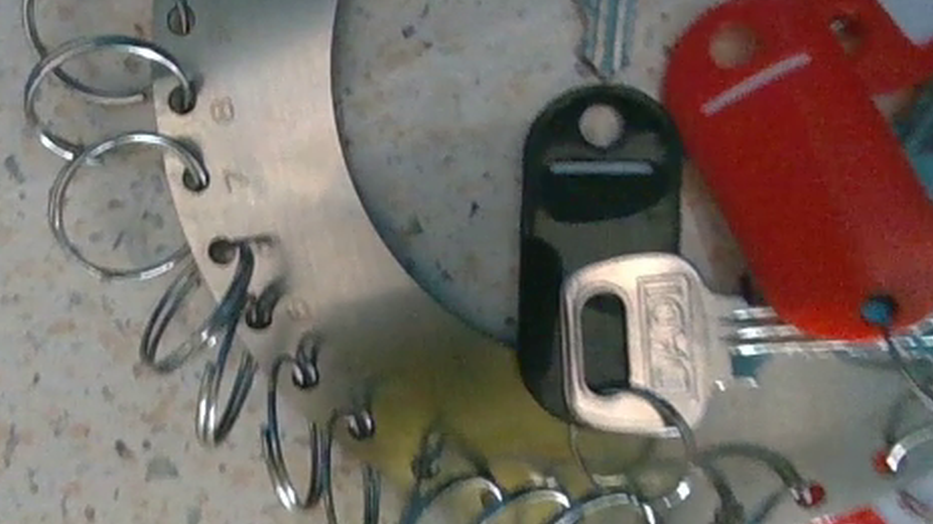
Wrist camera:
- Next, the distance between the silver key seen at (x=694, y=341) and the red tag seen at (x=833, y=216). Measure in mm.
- They're about 24 millimeters apart.
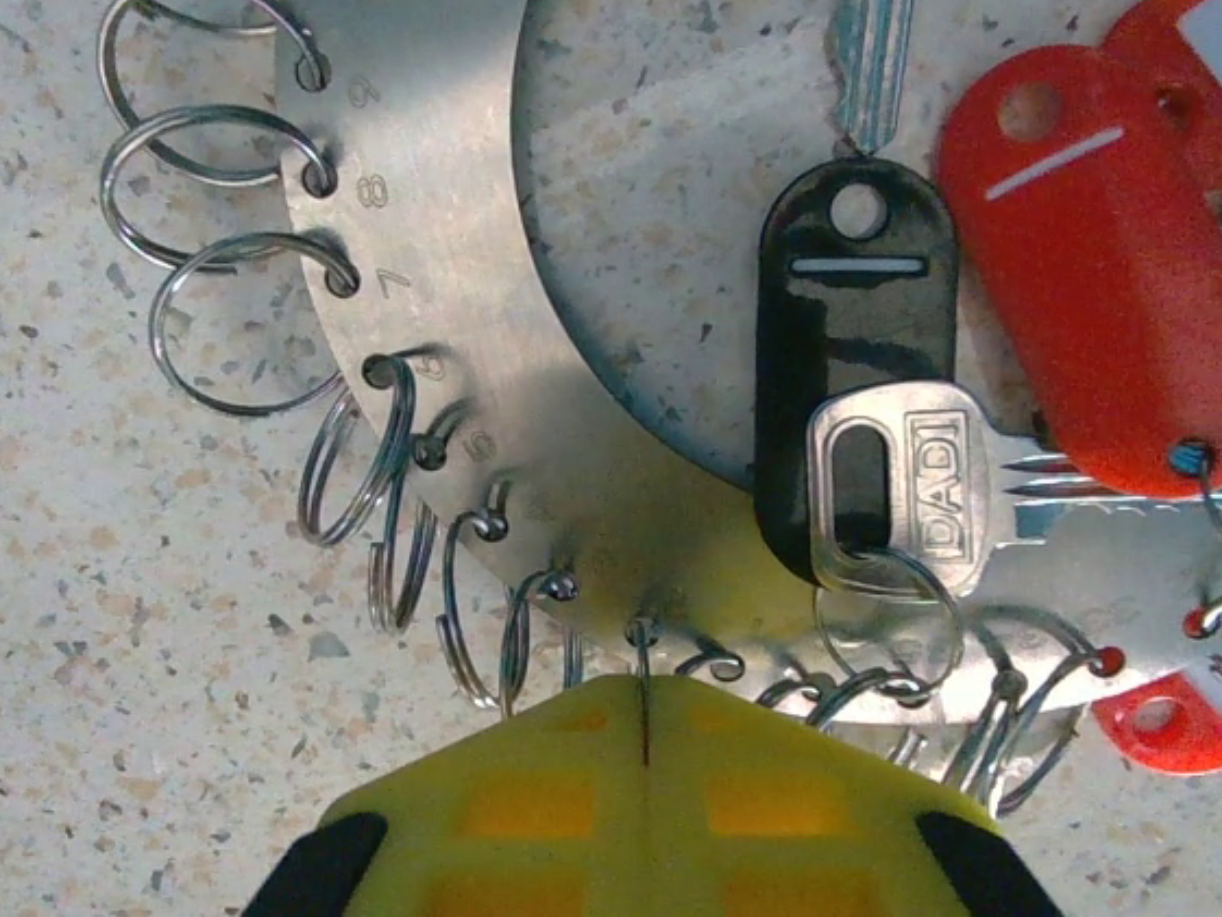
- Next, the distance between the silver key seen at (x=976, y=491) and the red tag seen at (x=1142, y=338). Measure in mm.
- They're about 25 millimeters apart.
